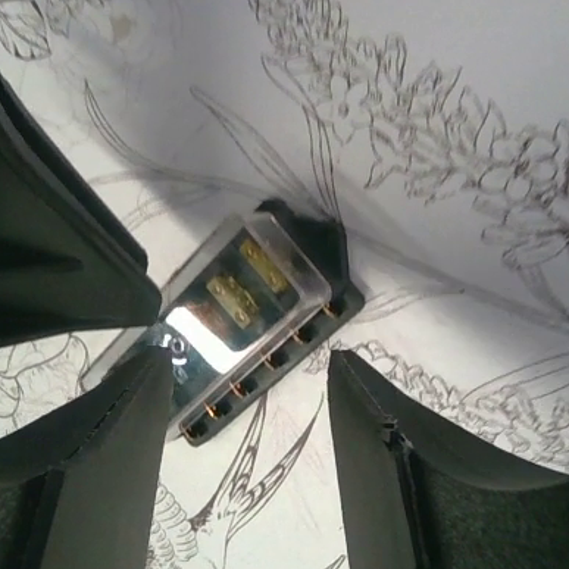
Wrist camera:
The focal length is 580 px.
L/R offset to the flower-printed table cover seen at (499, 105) from the tips? (Unit: inches)
3.2 inches to the right
From the tips of the fingers, how far forward along the approach axis is the flower-printed table cover? (Unit: inches)
3.1 inches
